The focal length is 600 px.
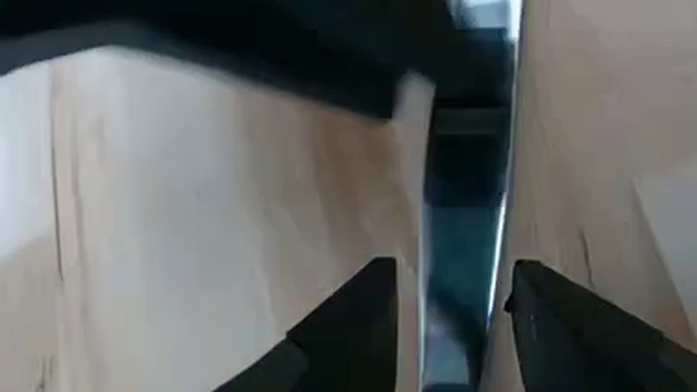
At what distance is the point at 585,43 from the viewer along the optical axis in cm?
11.4

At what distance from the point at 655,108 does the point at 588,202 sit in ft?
0.068

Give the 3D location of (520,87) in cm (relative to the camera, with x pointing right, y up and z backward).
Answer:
(3.5, 2.2, -12.0)

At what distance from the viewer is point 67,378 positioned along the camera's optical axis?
7.71 inches

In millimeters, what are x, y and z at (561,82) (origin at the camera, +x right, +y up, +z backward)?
(42, 23, -116)

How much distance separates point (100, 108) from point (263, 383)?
0.172m

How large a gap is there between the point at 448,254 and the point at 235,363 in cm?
6.6

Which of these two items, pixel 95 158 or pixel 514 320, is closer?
pixel 514 320

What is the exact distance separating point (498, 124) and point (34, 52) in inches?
3.44

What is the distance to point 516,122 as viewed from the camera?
0.119 metres

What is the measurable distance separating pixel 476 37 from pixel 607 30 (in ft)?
0.087

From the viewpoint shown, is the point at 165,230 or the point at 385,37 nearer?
the point at 385,37

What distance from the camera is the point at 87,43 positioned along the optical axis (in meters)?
0.111

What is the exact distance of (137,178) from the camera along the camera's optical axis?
7.56 inches

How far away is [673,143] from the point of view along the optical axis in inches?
3.99

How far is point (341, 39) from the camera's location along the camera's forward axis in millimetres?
100

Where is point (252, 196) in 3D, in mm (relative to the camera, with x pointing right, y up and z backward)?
(-25, 0, -161)

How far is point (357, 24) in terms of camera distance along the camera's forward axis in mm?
99

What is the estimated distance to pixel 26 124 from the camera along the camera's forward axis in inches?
9.44

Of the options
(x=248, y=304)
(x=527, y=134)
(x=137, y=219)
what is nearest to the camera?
(x=527, y=134)

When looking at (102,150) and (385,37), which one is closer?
(385,37)

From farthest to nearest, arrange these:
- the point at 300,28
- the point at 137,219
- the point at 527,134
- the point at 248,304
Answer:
the point at 137,219 → the point at 248,304 → the point at 527,134 → the point at 300,28

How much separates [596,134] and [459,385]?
2.15 inches
